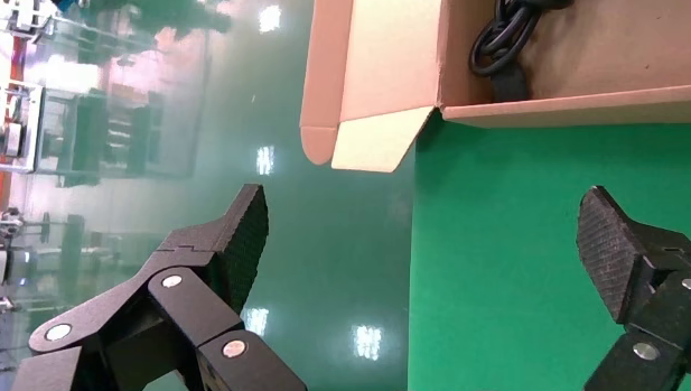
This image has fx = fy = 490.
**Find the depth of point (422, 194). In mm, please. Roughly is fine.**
372

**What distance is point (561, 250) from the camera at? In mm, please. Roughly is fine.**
286

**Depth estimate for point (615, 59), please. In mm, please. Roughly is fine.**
264

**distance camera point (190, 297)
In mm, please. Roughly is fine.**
107

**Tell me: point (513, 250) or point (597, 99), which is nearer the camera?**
point (597, 99)

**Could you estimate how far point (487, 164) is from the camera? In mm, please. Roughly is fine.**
330

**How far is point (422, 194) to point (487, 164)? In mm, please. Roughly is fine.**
61

